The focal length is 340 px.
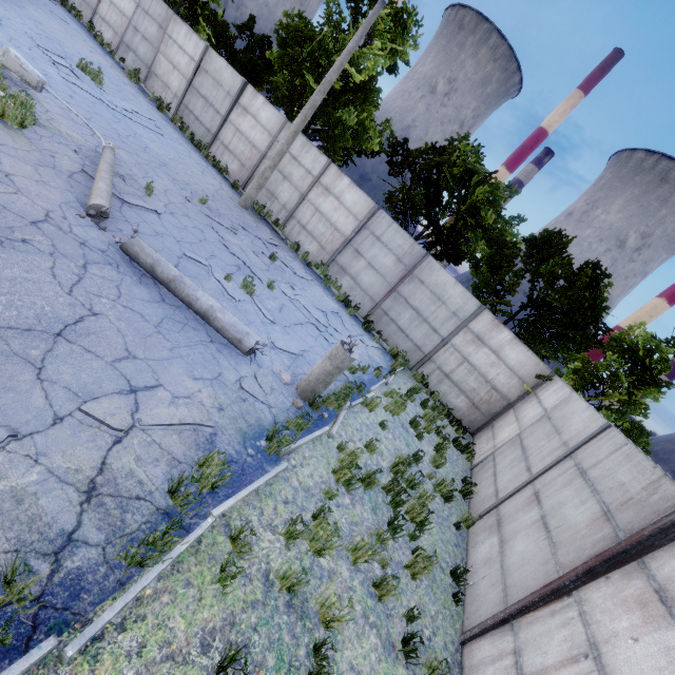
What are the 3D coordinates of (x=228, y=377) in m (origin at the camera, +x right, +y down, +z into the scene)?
(-1.87, 0.68, 5.80)

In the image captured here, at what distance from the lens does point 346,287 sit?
14562mm

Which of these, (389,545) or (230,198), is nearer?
(389,545)

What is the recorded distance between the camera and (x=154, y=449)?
3.97 metres

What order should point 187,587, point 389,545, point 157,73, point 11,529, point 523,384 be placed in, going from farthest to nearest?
point 157,73
point 523,384
point 389,545
point 187,587
point 11,529

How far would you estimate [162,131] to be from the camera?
14.2m

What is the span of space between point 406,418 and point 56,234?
8900 millimetres

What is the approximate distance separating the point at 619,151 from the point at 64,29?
9123cm

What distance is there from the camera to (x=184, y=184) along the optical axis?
37.1ft

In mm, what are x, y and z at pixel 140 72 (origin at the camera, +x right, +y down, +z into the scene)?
(-10081, -13594, 17297)

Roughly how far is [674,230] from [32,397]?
90.4 meters

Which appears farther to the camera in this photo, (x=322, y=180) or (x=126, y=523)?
(x=322, y=180)

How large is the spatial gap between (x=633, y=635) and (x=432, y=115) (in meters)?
90.3

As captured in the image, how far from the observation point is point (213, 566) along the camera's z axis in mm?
3498

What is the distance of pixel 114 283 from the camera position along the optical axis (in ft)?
18.2

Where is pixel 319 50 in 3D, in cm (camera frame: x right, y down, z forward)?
(-82, -1272, 1494)

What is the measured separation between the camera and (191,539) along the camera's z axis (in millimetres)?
3256

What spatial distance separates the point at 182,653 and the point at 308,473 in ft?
9.09

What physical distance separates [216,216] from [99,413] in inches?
354

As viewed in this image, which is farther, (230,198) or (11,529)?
(230,198)

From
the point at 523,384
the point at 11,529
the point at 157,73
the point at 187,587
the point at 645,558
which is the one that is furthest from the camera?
the point at 157,73

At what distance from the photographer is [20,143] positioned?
6.54m

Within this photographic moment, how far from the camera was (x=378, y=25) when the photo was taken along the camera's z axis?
592 inches
